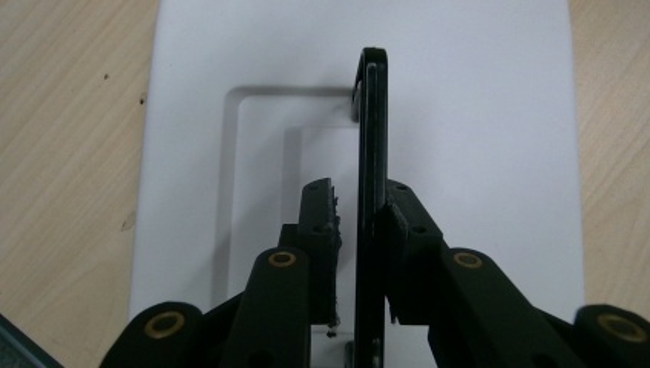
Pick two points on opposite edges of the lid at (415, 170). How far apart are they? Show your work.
Actual span ≈ 19.8 cm
Edges: (141, 170), (578, 170)
Span in pixels = 578 - 141 = 437 px
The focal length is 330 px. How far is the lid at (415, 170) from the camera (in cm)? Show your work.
Depth = focal length · actual span / span in pixels = 330 · 19.8 / 437 = 15.0 cm
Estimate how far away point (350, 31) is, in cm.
15.4
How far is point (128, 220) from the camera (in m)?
0.158
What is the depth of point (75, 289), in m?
0.156
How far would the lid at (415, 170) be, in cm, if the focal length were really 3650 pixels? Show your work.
Depth = focal length · actual span / span in pixels = 3650 · 19.8 / 437 = 165.4 cm
